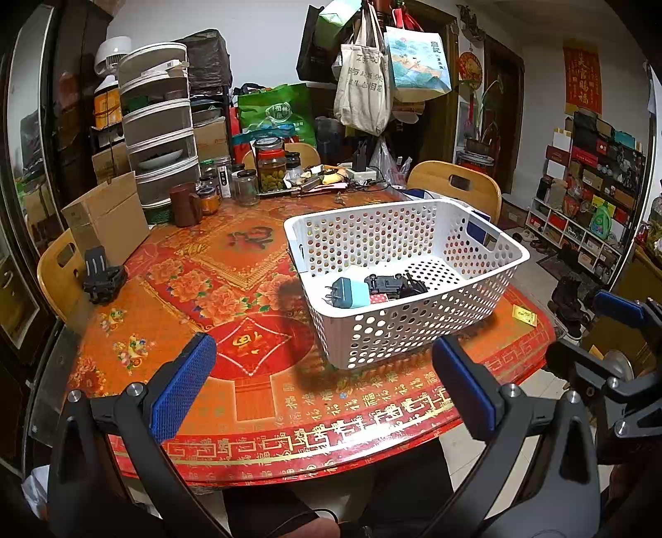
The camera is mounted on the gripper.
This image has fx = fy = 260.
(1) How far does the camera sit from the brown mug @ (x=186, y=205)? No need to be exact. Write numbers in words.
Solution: sixty-nine centimetres
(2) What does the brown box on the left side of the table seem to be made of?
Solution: It seems to be made of cardboard.
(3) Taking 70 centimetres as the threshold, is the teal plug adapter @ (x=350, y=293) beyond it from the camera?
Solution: nope
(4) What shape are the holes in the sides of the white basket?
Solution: The holes are round.
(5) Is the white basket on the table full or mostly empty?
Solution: It is mostly empty, with just a few small items inside.
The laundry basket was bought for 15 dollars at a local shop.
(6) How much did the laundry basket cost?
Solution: It cost 15 dollars.
